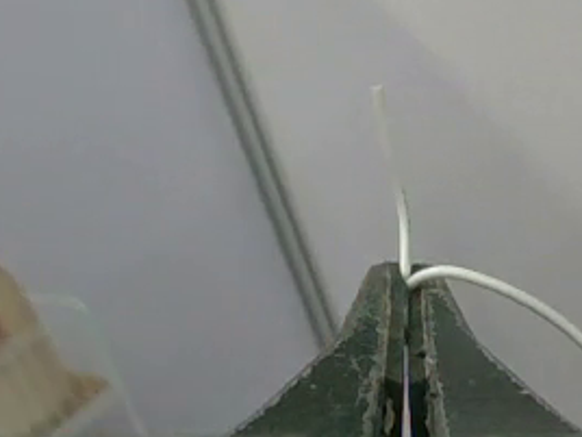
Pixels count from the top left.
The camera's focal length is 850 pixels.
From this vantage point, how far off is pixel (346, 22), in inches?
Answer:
35.0
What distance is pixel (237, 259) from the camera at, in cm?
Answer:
104.2
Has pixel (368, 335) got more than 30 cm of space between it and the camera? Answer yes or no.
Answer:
no
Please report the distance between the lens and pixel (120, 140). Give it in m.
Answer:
0.932
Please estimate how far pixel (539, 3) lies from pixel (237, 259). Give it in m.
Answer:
0.490
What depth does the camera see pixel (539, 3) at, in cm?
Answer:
71.5
